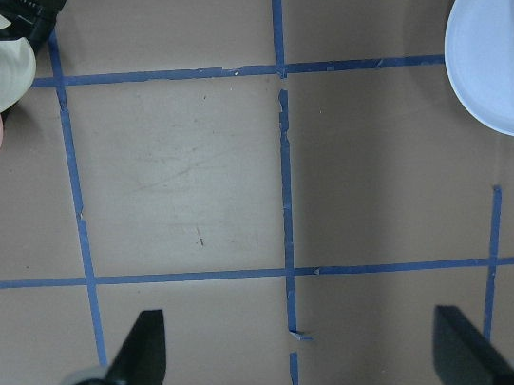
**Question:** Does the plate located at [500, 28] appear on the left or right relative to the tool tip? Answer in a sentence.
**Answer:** Relative to the gripper, the plate located at [500, 28] is on the right.

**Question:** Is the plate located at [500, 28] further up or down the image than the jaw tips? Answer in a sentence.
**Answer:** The plate located at [500, 28] is further up in the image.

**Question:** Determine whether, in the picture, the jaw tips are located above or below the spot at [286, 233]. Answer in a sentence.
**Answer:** In the picture, the jaw tips are below the spot at [286, 233].

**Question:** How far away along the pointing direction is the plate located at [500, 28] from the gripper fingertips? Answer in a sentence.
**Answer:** Along the gripper's pointing direction, the plate located at [500, 28] lies ahead of the fingertips by 31.7 centimetres.

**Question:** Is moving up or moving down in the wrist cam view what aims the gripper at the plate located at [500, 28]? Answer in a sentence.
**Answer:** From the wrist cam's viewpoint, getting the tool on the plate located at [500, 28] means going up.

